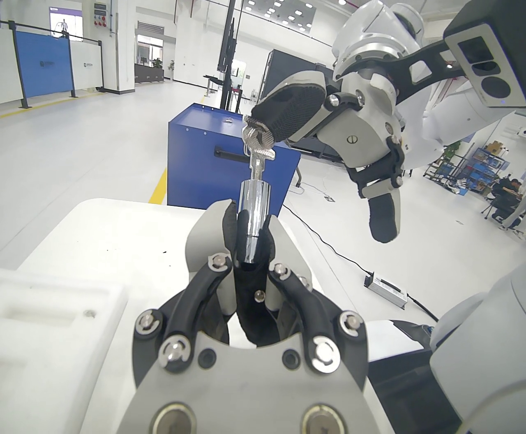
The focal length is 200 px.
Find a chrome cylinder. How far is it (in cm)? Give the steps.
Pixel: (254, 196)
Edges: (247, 263), (256, 179)
Span in pixels = √((256 - 247)² + (263 - 179)²) = 84 px
Actual span ≈ 5.2 cm
Depth = focal length × actual span / span in pixels = 200 × 5.2 / 84 = 12.4 cm
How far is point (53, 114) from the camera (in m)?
2.718
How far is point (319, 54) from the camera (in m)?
5.430
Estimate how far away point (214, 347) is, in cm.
6.1
